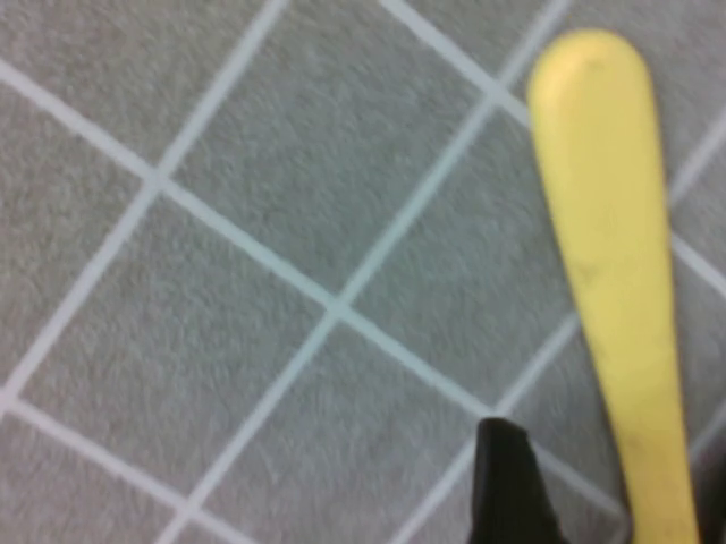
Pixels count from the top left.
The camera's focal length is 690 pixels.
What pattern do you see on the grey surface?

It has a grid of pale crossing lines that form squares.

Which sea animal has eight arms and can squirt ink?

An octopus

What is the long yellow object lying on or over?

It is over a grey surface marked with pale lines.

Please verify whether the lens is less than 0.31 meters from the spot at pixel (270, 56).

Yes.

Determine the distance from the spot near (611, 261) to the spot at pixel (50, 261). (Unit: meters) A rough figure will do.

Approx. 0.12 meters.

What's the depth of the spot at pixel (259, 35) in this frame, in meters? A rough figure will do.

Approx. 0.14 meters.

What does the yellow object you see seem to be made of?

Probably smooth plastic

